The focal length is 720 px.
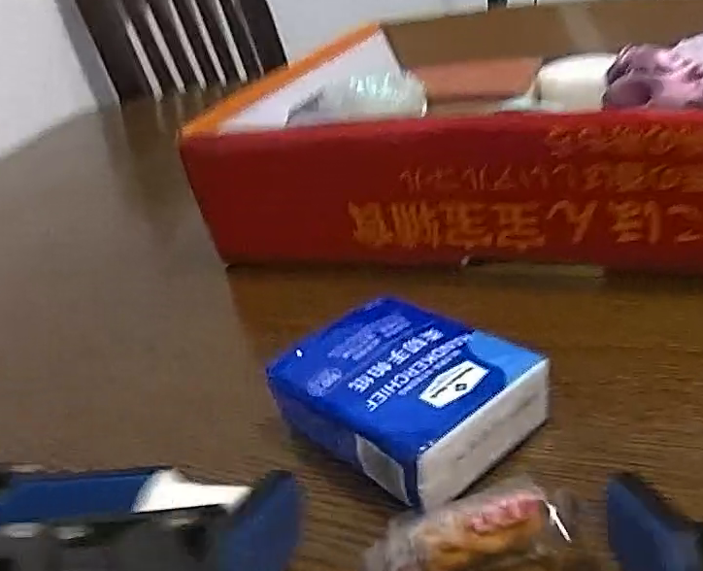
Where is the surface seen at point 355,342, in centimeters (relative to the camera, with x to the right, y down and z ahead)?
(0.1, 1.8, 22.4)

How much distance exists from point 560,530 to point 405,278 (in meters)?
0.153

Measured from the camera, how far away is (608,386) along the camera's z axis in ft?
0.702

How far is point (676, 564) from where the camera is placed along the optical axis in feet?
0.301

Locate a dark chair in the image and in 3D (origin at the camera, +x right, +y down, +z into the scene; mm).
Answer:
(171,4), at (-286, -429, 1031)

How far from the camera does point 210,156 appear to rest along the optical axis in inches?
12.66

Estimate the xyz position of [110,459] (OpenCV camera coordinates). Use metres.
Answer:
(-0.090, 0.063, 0.251)

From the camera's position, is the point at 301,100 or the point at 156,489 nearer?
the point at 156,489

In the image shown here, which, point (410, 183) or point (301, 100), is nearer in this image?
point (410, 183)

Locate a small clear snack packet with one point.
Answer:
(467, 538)

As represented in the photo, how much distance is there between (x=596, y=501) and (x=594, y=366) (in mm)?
58

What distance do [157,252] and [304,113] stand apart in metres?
0.115

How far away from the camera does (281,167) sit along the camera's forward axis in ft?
1.007

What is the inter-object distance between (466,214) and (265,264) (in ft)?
0.379

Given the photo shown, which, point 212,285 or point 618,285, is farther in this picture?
point 212,285

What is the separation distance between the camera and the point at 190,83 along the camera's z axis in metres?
1.064

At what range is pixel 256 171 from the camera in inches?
12.37

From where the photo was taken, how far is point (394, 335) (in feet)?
0.726

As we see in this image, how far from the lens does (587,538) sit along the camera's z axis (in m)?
0.168
